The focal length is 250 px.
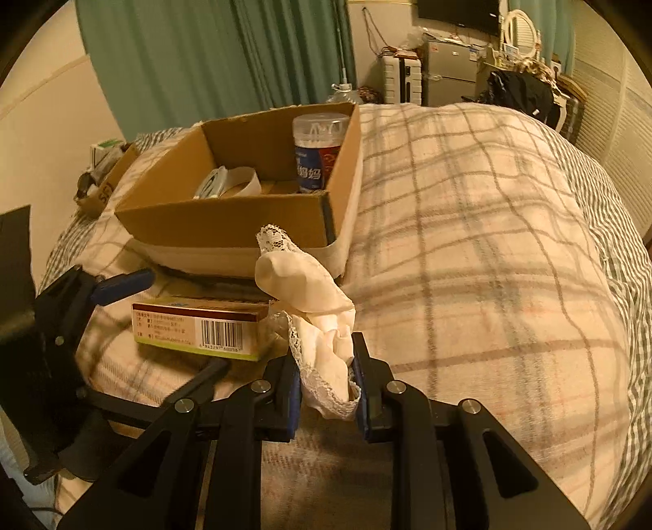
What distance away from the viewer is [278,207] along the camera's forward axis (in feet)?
0.474

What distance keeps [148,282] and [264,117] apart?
232 mm

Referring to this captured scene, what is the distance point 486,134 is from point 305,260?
11.99 inches

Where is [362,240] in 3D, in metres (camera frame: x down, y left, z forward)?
(-0.032, -0.036, 0.243)

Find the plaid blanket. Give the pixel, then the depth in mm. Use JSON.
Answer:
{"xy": [468, 228], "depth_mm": 182}

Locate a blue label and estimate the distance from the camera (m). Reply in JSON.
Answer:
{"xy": [315, 156], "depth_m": 0.234}

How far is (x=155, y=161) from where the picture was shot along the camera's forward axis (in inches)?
13.71

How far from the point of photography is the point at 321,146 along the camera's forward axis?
0.743ft

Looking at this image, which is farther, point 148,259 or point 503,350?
point 148,259

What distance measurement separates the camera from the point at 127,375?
0.151 metres

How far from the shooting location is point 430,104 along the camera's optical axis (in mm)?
1466

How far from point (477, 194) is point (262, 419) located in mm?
246

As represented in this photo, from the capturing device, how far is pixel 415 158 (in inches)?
10.80

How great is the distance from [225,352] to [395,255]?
0.493ft

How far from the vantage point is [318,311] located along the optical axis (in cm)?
10.8

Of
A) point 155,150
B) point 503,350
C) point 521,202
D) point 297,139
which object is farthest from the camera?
point 155,150

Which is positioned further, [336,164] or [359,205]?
[359,205]

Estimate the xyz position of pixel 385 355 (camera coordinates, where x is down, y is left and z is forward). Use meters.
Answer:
(0.041, -0.030, 0.120)

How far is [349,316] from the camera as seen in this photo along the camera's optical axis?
0.114 meters
